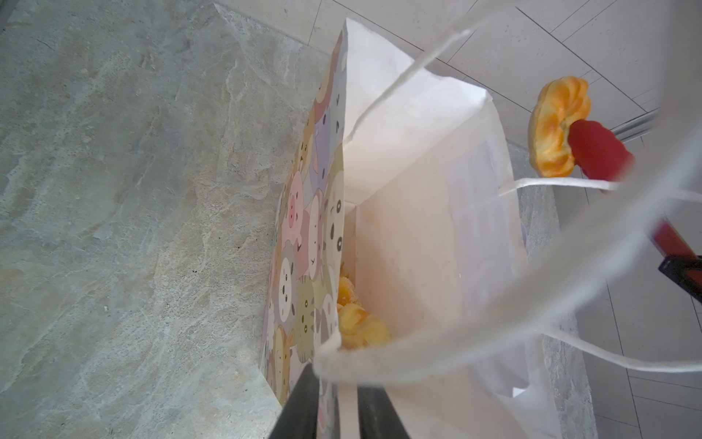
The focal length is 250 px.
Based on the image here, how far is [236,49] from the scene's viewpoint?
0.395m

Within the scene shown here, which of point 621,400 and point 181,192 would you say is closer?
point 181,192

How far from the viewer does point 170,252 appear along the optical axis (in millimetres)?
297

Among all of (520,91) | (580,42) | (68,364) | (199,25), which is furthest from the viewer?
(520,91)

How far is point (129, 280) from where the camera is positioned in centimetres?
27.5

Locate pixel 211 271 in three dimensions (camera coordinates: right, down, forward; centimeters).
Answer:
(-16.5, 5.1, 31.0)

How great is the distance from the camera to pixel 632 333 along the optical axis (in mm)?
587

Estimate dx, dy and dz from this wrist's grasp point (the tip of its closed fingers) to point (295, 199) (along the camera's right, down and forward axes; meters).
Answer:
(-0.037, -0.073, 0.104)

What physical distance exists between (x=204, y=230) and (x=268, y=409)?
22.4cm

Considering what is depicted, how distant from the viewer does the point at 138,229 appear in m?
0.288

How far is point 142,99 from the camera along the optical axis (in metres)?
0.321

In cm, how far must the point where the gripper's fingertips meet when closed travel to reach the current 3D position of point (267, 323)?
21.7

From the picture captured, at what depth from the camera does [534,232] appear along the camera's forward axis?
2.100ft

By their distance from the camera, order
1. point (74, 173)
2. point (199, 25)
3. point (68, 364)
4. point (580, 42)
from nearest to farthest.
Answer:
point (68, 364) → point (74, 173) → point (199, 25) → point (580, 42)

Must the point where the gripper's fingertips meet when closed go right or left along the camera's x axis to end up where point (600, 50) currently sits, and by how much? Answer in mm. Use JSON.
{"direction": "right", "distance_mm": 509}

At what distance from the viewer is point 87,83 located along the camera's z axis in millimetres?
300

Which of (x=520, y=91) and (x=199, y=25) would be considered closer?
(x=199, y=25)

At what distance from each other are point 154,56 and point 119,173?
6.62 inches

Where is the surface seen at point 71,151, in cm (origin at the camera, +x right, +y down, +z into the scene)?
(-30.9, -8.4, 27.9)

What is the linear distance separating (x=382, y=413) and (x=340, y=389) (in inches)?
0.71

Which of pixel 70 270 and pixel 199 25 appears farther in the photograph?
pixel 199 25

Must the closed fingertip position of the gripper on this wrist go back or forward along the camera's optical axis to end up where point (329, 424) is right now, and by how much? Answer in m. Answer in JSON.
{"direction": "back", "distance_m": 0.018}

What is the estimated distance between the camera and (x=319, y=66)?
456 mm

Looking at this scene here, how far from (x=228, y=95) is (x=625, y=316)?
0.980 metres

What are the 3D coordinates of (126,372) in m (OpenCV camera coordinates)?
(-0.227, 0.141, 0.257)

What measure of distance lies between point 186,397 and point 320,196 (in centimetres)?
28.9

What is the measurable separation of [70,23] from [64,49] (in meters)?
0.038
